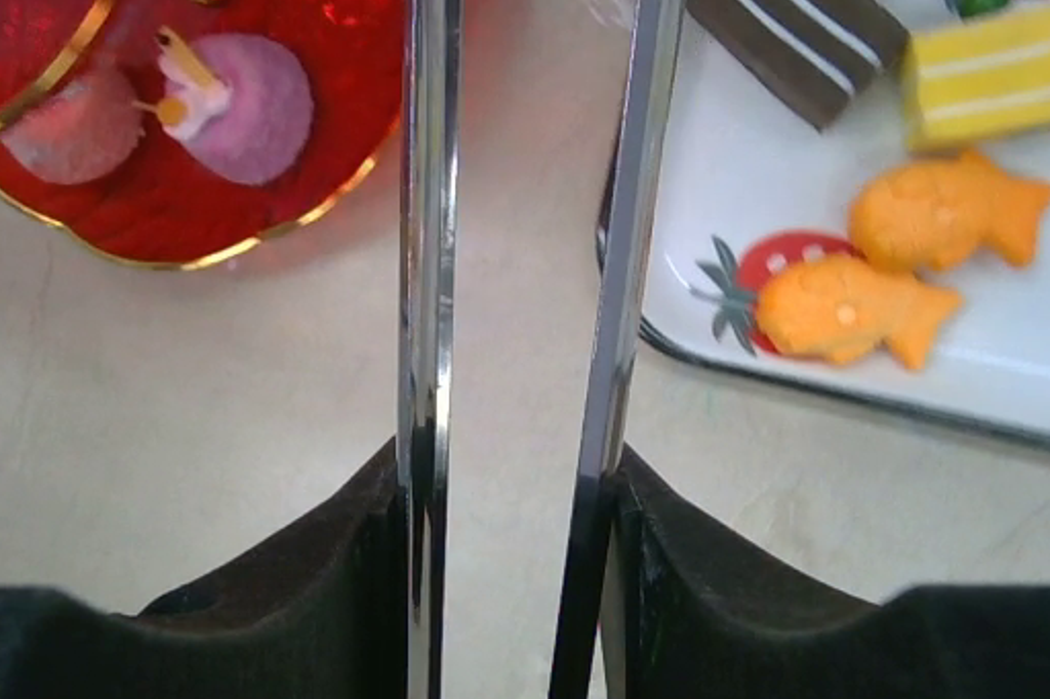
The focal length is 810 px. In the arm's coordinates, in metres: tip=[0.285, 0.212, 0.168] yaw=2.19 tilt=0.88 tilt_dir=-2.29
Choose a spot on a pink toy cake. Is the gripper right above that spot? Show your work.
Pink toy cake: pixel (81, 136)
Spot straight below the gripper: (622, 387)
Gap right in the image ≈ -0.213 m
Gap up in the image ≈ 0.099 m
Image right, in the arm's axes = (cos(yaw), sin(yaw)) = (cos(2.19), sin(2.19)) = (-0.580, 0.814)
Image up, in the arm's axes = (-sin(yaw), cos(yaw)) = (-0.814, -0.580)
Move = gap right · image right + gap up · image up = -0.213 · (-0.580, 0.814) + 0.099 · (-0.814, -0.580) = (0.043, -0.231) m
Goal = tip + move = (0.285, 0.212) + (0.043, -0.231) = (0.328, -0.019) m
Distance to move = √(0.043² + (-0.231)²) = 0.235 m
Lined up (within 0.02 m)? 0.235 ≥ 0.02, so no
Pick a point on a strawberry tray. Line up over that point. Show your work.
Strawberry tray: pixel (1046, 351)
Spot straight below the gripper: (622, 387)
Gap right in the image ≈ 0.138 m
Gap up in the image ≈ 0.015 m
Image right, in the arm's axes = (cos(yaw), sin(yaw)) = (cos(2.19), sin(2.19)) = (-0.580, 0.814)
Image up, in the arm's axes = (-sin(yaw), cos(yaw)) = (-0.814, -0.580)
Move = gap right · image right + gap up · image up = 0.138 · (-0.580, 0.814) + 0.015 · (-0.814, -0.580) = (-0.092, 0.104) m
Goal = tip + move = (0.285, 0.212) + (-0.092, 0.104) = (0.193, 0.316) m
Distance to move = √((-0.092)² + 0.104²) = 0.139 m
Already lined up (within 0.02 m)? 0.139 ≥ 0.02, so no
